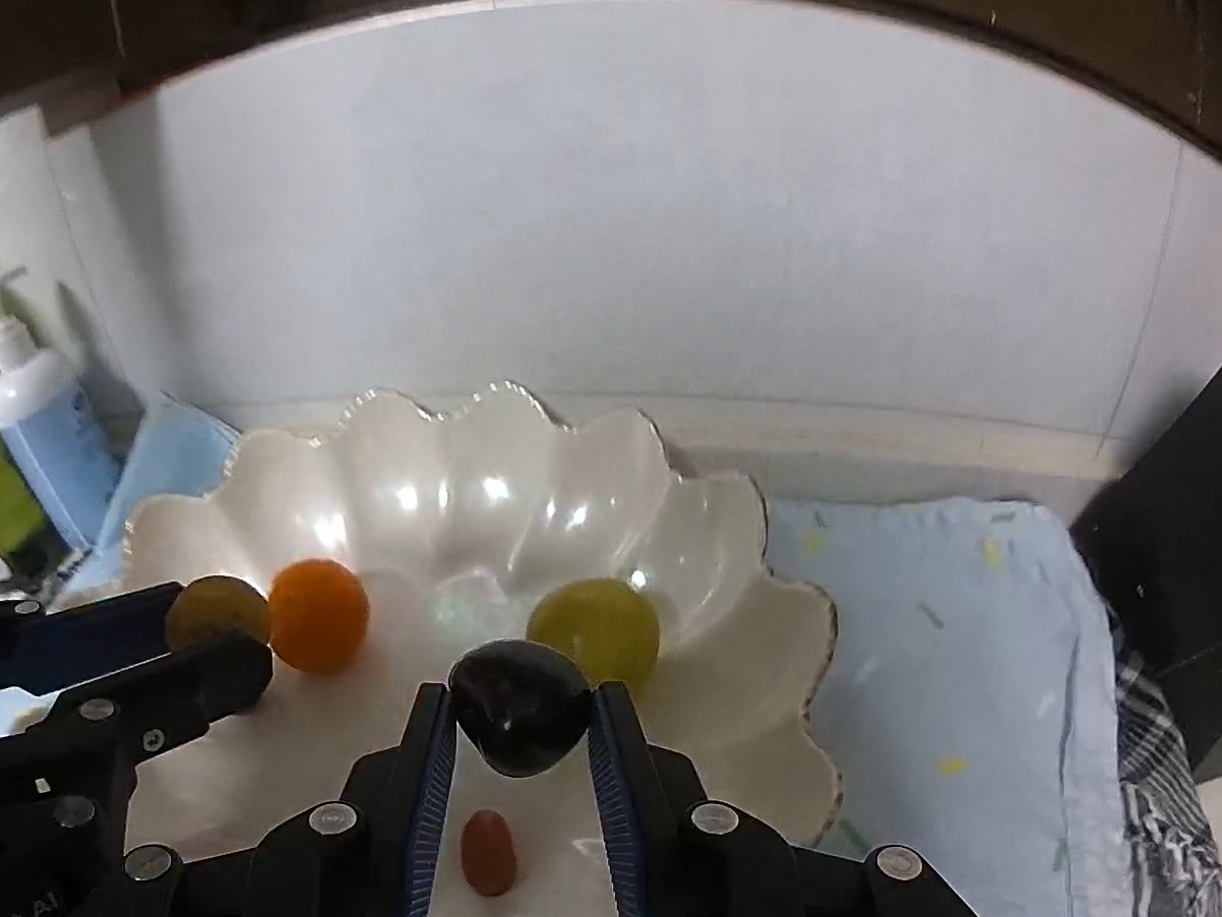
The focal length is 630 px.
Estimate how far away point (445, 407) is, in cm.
31.5
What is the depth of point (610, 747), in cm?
9.8
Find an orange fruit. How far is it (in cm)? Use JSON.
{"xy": [318, 615], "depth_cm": 23.5}
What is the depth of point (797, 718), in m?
0.162
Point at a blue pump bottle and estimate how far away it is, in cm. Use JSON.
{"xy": [40, 411], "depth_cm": 26.6}
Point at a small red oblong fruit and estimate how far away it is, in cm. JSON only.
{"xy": [490, 849], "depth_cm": 17.9}
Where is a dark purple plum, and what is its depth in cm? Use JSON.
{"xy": [520, 719], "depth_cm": 11.0}
